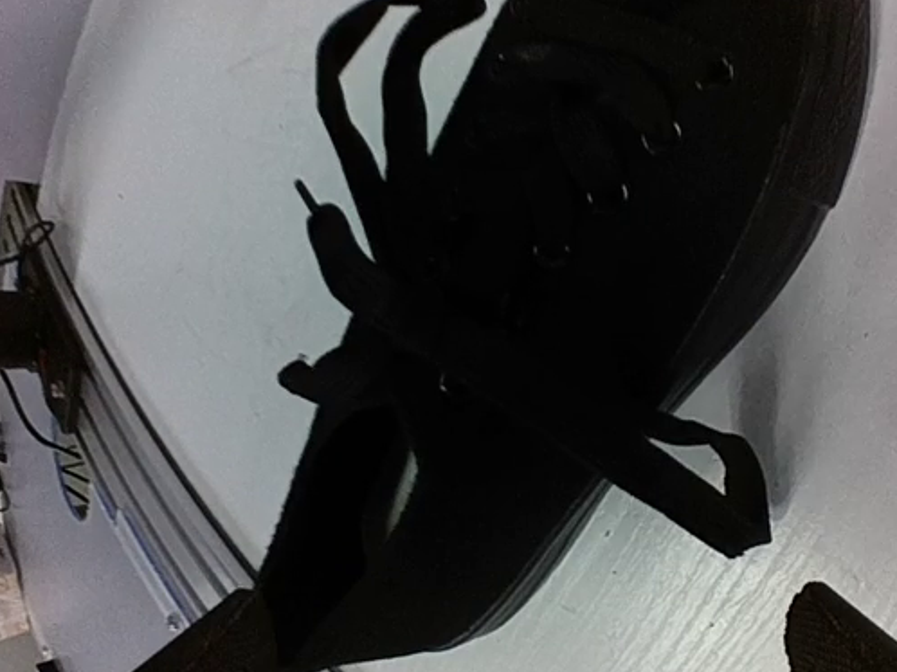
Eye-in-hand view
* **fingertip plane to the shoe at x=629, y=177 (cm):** 5.8
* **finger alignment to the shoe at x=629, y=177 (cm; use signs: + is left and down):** -1.7, -5.8
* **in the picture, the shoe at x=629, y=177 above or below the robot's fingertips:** above
